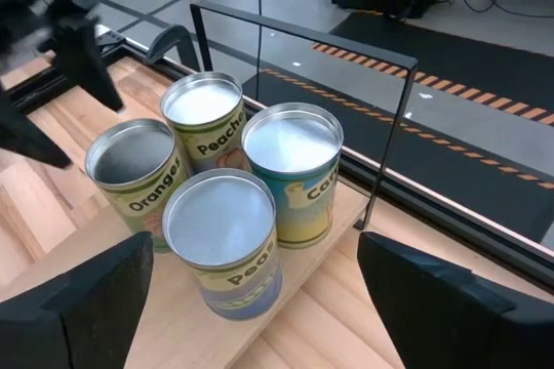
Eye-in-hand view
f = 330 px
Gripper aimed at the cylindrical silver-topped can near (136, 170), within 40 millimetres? Nope.
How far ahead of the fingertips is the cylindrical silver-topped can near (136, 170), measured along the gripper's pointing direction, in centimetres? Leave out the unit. 12.6
